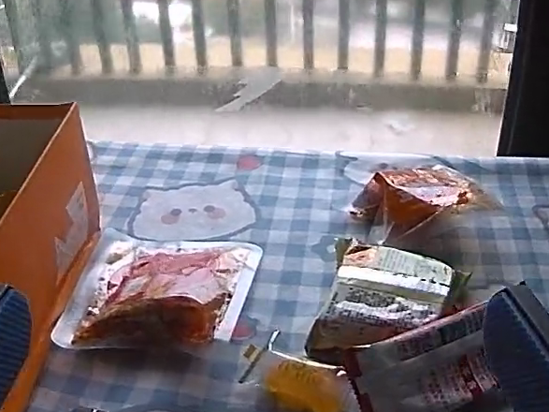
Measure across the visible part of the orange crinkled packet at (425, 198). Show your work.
Actual size ≈ 11.1 cm
Endpoints: (353, 202), (491, 195)
Size in the image = √((491 - 353)² + (202 - 195)²) = 138 px
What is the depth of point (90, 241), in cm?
41.8
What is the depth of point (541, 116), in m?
0.652
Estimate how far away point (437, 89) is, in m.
0.733
